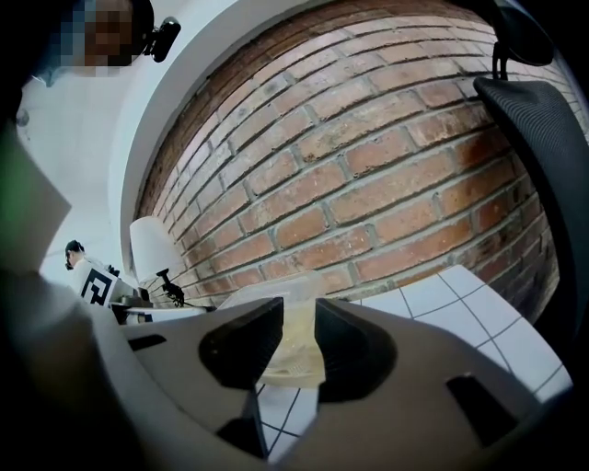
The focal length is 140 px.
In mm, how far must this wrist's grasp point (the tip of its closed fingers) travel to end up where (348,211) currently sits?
174

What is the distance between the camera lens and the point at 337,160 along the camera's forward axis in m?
0.21

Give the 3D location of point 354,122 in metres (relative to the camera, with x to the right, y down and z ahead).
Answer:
(0.096, -0.184, 0.185)

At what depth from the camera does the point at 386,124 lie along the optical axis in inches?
6.63

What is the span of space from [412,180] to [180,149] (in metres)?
0.63

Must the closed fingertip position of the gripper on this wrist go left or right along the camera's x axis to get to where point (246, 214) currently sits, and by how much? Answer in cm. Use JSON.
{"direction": "left", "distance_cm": 10.5}

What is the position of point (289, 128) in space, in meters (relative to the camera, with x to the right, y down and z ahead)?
(-0.014, -0.196, 0.223)

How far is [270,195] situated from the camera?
266 millimetres

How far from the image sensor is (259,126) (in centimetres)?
24.2

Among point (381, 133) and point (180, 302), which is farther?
point (180, 302)

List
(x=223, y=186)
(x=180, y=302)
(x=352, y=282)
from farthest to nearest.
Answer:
(x=180, y=302) > (x=223, y=186) > (x=352, y=282)

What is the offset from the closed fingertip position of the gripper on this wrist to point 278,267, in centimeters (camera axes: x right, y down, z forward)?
(-3.3, 2.0, 18.8)

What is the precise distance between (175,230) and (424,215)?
72.3 centimetres

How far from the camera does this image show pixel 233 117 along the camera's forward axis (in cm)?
25.7

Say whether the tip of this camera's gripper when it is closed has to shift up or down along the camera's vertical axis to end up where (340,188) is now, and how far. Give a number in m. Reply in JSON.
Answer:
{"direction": "up", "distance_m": 0.129}

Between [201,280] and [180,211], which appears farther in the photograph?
[201,280]

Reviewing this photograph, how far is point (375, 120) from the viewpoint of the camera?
0.567 ft

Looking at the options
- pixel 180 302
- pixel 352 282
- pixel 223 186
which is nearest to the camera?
pixel 352 282

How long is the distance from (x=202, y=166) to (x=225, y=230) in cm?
19.5

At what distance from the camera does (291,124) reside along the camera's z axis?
0.22 meters

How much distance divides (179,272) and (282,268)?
0.55 m

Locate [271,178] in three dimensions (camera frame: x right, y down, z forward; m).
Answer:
(-0.048, -0.106, 0.257)

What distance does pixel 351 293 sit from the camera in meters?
0.25

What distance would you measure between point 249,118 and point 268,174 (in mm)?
145

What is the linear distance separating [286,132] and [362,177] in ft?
0.52

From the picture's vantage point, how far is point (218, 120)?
27.2cm
